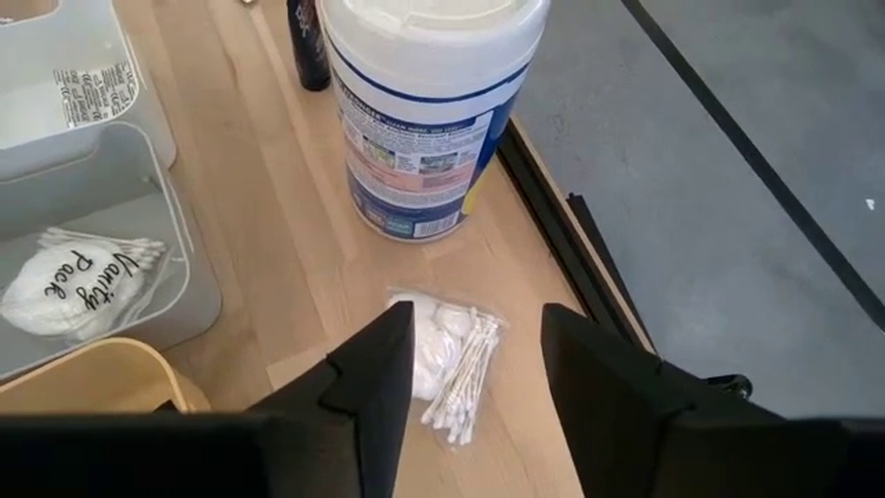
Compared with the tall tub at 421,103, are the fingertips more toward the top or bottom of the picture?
Bottom
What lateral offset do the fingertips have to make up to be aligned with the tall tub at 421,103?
Left 1.9 centimetres
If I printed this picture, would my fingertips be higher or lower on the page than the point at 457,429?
Higher
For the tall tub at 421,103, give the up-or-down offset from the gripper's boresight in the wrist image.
Up 4.6 centimetres
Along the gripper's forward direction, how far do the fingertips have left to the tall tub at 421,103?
~11.8 centimetres
